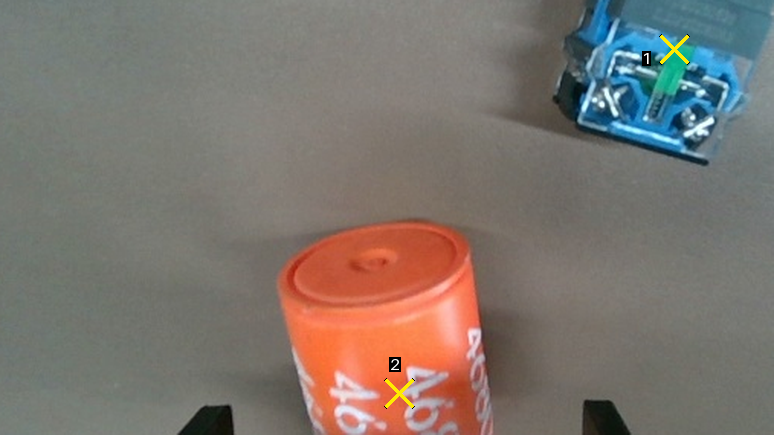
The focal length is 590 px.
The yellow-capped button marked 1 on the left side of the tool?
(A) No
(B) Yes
A
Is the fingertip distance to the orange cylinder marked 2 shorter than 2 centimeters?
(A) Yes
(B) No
B
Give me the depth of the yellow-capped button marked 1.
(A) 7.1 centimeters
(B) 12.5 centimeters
B
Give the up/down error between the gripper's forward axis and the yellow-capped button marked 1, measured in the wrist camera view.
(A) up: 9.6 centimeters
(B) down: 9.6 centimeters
A
